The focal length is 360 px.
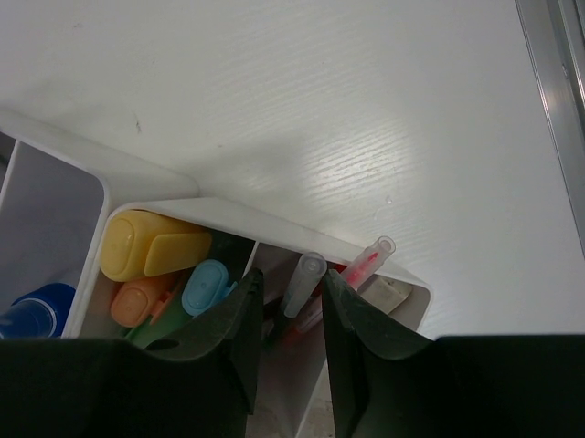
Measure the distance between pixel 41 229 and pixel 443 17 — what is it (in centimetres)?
26.5

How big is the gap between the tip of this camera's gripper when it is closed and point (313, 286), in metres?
0.012

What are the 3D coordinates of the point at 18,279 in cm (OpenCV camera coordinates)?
(-11.6, 2.4, 14.8)

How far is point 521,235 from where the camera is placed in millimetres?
259

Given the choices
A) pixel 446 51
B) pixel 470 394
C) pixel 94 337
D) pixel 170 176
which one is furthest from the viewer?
pixel 446 51

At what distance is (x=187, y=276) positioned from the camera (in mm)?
145

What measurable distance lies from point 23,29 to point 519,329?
403 millimetres

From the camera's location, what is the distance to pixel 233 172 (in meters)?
0.246

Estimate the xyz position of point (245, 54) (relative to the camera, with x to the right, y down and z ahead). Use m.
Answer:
(-0.034, -0.111, 0.238)

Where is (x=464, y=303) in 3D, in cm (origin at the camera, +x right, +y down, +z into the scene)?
(12.3, 6.0, 26.3)

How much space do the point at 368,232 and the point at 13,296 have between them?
0.201 metres

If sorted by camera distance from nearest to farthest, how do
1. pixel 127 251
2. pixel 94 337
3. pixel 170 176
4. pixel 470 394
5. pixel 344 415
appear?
1. pixel 470 394
2. pixel 344 415
3. pixel 127 251
4. pixel 94 337
5. pixel 170 176

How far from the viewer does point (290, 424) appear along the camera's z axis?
17.4 cm

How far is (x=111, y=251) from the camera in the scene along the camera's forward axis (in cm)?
11.0

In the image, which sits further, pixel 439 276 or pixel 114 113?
pixel 439 276

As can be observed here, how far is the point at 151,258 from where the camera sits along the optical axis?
0.112m

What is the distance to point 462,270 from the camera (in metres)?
0.260

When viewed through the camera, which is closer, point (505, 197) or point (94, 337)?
point (94, 337)

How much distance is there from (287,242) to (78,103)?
190 millimetres

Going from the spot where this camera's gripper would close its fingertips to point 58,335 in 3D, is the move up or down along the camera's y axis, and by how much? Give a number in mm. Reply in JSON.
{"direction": "down", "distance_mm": 23}

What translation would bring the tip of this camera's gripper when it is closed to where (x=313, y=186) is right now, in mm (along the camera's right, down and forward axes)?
(13, -47, 101)

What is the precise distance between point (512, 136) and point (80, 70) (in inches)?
11.71

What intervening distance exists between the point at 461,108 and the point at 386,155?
6.1 centimetres

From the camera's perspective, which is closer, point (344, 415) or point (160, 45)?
point (344, 415)

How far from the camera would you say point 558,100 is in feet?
0.823

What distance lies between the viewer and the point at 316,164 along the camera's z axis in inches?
9.75

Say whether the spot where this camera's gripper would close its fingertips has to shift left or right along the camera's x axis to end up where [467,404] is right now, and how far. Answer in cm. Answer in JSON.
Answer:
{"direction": "right", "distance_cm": 1.7}
